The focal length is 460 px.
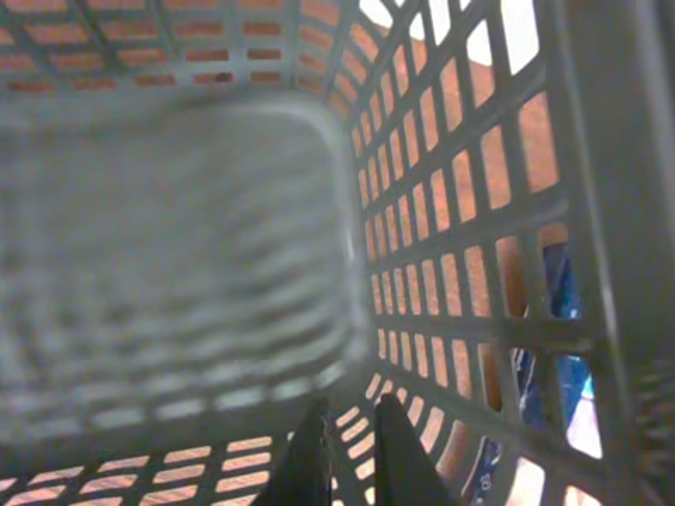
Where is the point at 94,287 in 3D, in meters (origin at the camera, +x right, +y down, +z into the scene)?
(-0.156, 0.022, 0.302)

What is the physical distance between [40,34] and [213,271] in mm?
161

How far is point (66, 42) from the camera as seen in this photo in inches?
10.10

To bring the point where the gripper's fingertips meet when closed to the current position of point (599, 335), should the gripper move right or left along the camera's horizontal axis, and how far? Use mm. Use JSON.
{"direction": "right", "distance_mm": 57}

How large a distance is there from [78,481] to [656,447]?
10.69 inches

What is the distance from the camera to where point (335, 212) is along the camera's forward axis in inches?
12.60

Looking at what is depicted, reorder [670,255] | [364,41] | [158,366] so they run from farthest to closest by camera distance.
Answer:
[158,366], [364,41], [670,255]

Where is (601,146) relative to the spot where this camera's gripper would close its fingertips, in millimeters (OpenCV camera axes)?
(55, -59, 5)

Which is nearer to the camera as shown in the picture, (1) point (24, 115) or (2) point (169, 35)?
(2) point (169, 35)

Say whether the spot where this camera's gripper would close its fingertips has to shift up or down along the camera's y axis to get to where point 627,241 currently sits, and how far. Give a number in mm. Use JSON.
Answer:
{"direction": "up", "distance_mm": 37}

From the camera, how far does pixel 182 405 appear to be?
11.80 inches

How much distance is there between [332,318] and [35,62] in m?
0.235

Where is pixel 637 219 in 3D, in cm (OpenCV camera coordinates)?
(6.3, -0.7, 9.2)

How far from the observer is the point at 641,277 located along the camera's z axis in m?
0.092

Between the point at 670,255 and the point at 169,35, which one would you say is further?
the point at 169,35

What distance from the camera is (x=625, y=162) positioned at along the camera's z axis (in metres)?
0.094

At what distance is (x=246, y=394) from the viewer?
0.304 metres

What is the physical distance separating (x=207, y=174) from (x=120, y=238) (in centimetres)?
7.0

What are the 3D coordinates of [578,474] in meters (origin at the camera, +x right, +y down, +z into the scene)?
(0.061, 0.056, 0.112)

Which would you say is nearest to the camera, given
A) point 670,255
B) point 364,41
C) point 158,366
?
point 670,255

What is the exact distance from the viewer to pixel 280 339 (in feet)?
1.016

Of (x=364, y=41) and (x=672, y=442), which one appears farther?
(x=364, y=41)

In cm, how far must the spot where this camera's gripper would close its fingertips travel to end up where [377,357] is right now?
21.5

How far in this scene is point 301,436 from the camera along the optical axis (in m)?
0.074

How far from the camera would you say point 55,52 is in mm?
264

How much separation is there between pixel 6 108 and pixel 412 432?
347 millimetres

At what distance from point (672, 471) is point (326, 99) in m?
0.281
